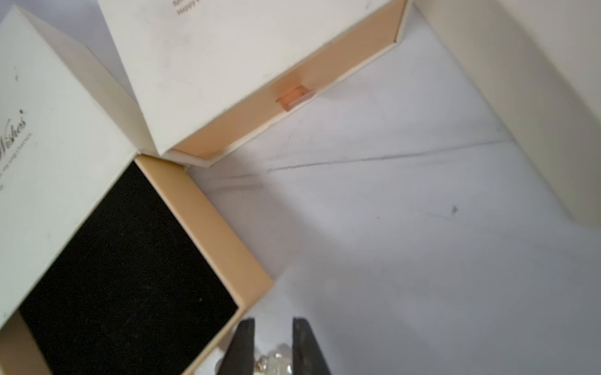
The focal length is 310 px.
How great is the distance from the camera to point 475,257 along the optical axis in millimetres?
115

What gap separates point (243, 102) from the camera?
96 millimetres

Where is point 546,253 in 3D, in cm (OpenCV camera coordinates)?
(8.0, 2.0, 11.2)

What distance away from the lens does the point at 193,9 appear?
100 mm

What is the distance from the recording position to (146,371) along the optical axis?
10.9 cm

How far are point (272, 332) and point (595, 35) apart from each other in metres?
0.129

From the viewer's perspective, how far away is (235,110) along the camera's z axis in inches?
3.90

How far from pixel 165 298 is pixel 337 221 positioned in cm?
6.8

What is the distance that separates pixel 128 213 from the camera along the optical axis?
112mm

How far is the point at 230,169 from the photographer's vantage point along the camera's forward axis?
0.132m

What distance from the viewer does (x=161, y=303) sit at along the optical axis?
10.9 cm

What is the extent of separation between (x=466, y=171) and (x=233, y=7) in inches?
3.82

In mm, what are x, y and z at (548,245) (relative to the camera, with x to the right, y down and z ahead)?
(81, 17, 112)

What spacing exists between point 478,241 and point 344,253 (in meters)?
0.046

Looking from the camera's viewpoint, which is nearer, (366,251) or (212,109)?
(212,109)

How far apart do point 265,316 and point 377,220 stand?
2.19 inches

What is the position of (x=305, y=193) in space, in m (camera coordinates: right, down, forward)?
(0.001, 0.002, 0.126)

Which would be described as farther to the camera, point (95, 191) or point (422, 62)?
point (422, 62)

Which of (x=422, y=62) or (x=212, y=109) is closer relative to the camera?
(x=212, y=109)

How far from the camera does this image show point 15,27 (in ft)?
0.369

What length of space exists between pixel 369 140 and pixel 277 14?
5.5cm
